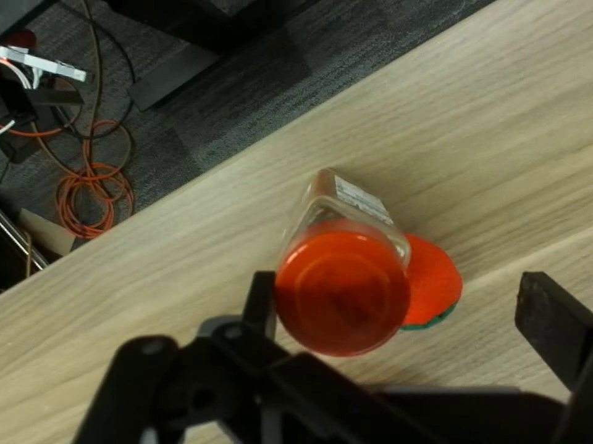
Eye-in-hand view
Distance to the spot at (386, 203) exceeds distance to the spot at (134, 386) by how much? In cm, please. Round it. Roughly 15 centimeters.
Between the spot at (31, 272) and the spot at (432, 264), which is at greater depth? I'd go with the spot at (31, 272).
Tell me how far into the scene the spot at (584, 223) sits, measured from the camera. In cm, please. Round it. 24 centimeters.
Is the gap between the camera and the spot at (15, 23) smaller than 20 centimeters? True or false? false
